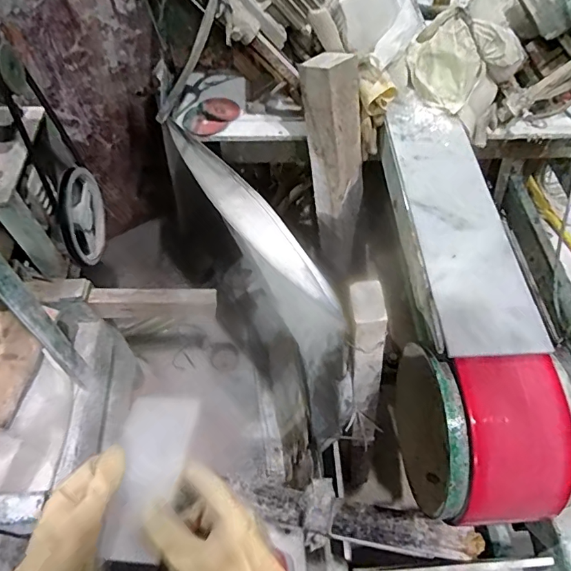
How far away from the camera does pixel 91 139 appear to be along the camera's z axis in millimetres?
1329

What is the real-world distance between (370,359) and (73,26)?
3.311 ft

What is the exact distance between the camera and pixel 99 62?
1.18m

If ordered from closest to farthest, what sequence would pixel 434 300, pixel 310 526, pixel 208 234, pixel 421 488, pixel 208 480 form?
pixel 208 480, pixel 434 300, pixel 421 488, pixel 310 526, pixel 208 234

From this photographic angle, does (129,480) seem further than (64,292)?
No

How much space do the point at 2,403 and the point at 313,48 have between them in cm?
94.2

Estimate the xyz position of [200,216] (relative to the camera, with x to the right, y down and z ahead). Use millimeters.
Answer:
(-301, -246, 1642)

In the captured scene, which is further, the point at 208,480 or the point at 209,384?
the point at 209,384

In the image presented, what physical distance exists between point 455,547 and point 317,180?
75.5 cm

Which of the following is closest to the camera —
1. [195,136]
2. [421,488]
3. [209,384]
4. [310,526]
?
[421,488]

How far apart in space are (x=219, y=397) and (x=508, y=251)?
919mm

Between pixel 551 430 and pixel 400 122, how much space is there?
23.90 inches

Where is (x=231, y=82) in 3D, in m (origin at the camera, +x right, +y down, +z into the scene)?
(-0.127, -0.488, 1.104)

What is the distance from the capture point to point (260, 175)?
3.922ft

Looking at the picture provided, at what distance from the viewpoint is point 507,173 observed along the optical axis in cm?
159.7

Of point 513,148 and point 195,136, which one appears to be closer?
point 195,136

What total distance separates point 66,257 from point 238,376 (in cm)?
58.3

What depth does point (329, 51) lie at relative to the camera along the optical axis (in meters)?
0.86

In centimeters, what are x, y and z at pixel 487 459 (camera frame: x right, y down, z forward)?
(26.8, 23.1, 59.6)

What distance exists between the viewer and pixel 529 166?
1.72 metres

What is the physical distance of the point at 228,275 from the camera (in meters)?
1.50

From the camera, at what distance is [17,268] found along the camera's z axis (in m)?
0.94

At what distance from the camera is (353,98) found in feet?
2.86
